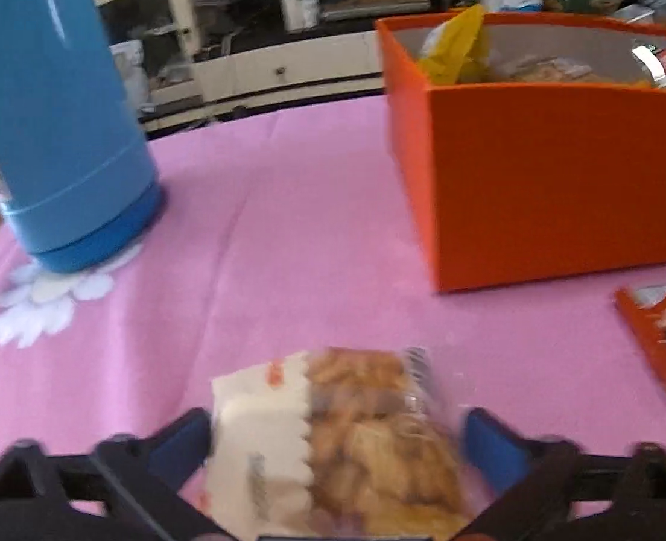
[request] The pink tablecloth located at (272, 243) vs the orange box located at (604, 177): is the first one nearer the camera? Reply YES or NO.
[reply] NO
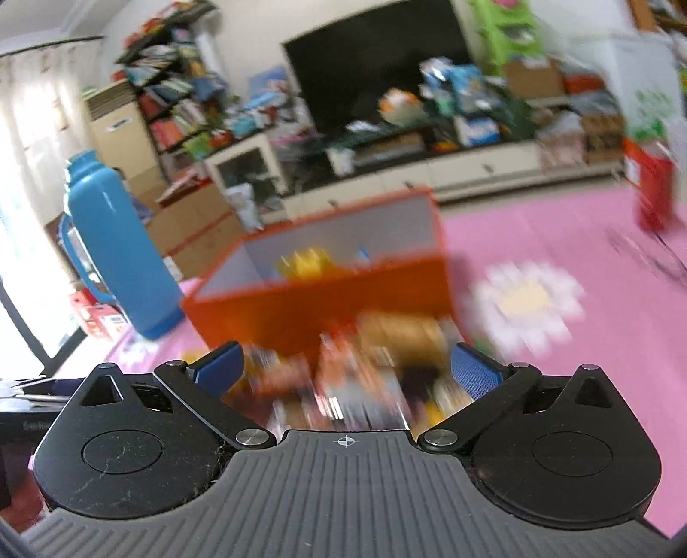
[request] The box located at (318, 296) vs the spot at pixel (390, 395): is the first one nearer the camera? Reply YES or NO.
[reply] NO
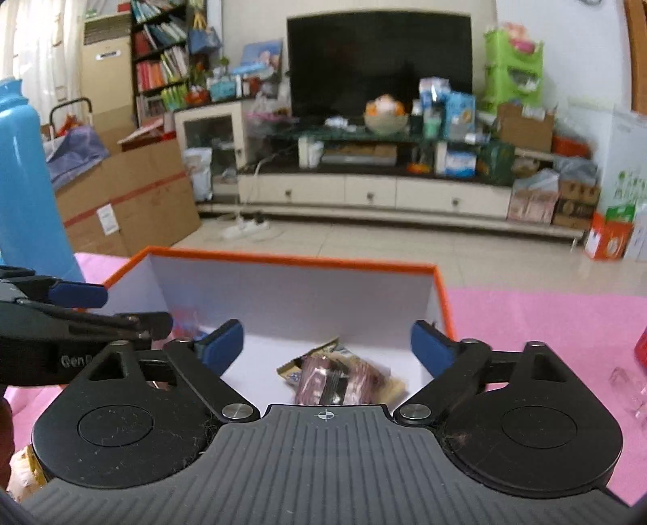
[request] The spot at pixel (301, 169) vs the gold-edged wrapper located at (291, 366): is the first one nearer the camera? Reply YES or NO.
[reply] NO
